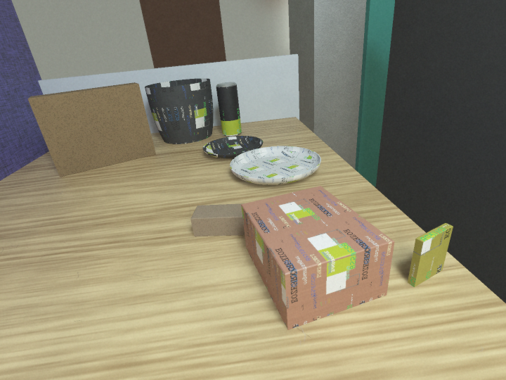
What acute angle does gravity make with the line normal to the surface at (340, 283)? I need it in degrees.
90
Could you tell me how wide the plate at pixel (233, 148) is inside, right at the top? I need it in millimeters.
130
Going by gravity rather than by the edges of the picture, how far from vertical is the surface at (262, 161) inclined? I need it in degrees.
89
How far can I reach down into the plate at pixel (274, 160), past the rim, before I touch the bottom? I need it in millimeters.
16
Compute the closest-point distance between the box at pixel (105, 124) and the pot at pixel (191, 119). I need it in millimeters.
39
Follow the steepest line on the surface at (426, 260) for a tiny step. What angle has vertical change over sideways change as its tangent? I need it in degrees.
90
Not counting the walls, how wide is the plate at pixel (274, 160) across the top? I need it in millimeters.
163
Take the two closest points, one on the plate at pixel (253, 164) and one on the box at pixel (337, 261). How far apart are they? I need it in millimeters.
120
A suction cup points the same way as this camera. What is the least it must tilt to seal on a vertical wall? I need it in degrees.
26
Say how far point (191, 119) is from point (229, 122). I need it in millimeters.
97
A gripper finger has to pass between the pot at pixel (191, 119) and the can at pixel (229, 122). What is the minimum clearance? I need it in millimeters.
19
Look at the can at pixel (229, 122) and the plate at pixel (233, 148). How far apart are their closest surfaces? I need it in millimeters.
57
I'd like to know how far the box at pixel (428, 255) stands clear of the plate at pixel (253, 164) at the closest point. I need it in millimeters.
230
